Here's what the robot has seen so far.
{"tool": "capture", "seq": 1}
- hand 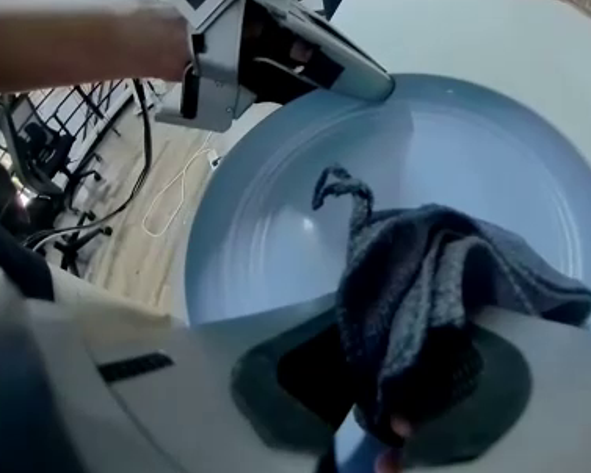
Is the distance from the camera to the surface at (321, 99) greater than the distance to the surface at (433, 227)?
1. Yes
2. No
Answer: 1
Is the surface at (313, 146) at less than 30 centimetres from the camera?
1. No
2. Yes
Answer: 2
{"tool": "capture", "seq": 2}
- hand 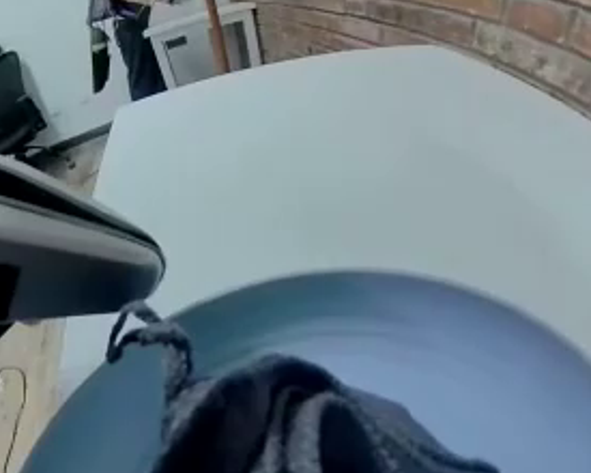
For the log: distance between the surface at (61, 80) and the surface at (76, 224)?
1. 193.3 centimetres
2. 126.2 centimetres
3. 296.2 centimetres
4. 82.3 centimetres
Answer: 3
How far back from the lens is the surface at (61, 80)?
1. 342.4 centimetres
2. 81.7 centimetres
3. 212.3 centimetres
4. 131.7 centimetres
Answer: 3
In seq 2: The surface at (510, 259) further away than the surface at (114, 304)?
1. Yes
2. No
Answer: 1
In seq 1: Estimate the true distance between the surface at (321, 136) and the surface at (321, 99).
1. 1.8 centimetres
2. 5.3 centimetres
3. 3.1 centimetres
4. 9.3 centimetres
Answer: 3
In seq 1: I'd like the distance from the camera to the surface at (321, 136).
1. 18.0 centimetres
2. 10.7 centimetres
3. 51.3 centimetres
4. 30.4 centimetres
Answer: 1
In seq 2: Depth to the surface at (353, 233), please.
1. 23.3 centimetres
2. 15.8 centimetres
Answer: 1
